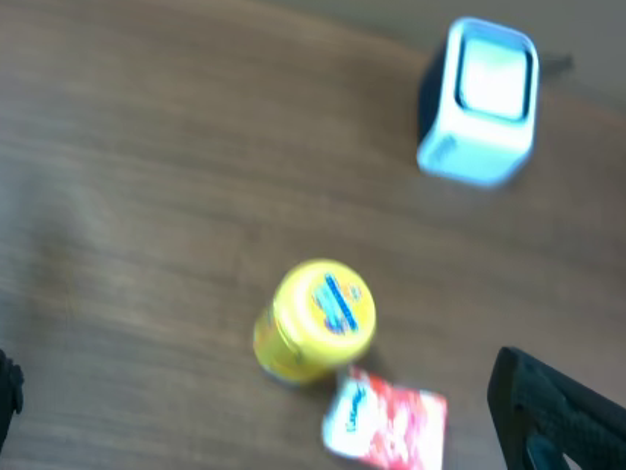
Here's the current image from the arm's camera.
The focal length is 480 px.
If I wanted my jaws lined up with the red-and-white packet, how far would I slide sideways?
Answer:
About 8.4 centimetres right, I think.
In the tool frame, what's the up-or-down component of the offset to the red-and-white packet from the tool axis?
Answer:
Offset is 17.9 centimetres down.
How far is it, along the gripper's heading, from the fingertips to the red-and-white packet?
Answer:
13.8 centimetres forward.
